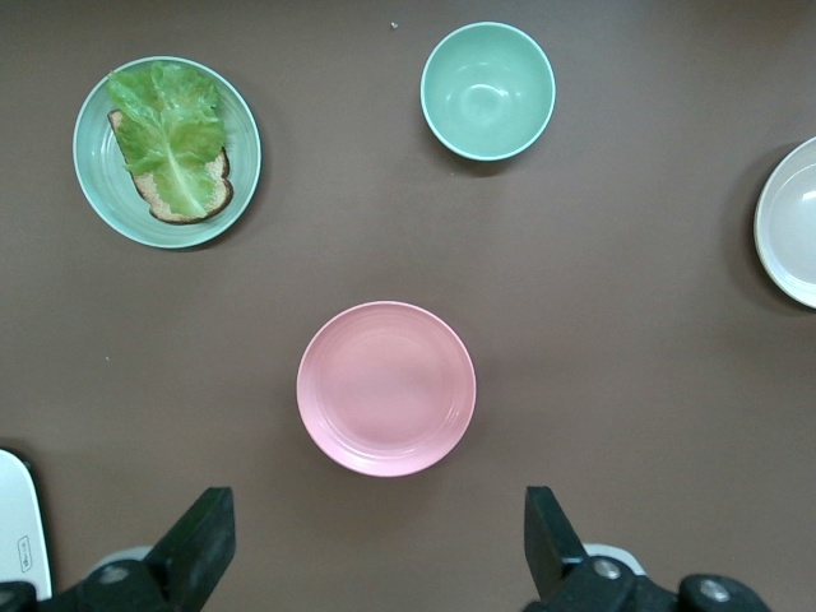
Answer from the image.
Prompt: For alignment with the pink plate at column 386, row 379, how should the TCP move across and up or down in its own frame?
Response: left 19 mm / down 50 mm

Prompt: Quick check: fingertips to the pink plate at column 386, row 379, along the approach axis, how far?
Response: approx. 398 mm

